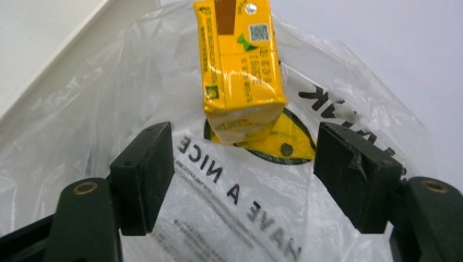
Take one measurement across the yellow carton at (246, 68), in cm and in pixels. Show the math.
True size ≈ 3.8 cm
Edge pixels: (201, 73), (278, 65)
Apparent size = √((278 - 201)² + (73 - 65)²) = 77 px
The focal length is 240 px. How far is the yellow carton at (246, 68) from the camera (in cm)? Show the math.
Depth = focal length × true size / apparent size = 240 × 3.8 / 77 = 11.8 cm
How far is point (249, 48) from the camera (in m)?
0.116
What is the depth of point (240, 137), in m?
0.184
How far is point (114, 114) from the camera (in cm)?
19.6
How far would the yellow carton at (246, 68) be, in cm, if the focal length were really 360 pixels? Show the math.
Depth = focal length × true size / apparent size = 360 × 3.8 / 77 = 17.8 cm
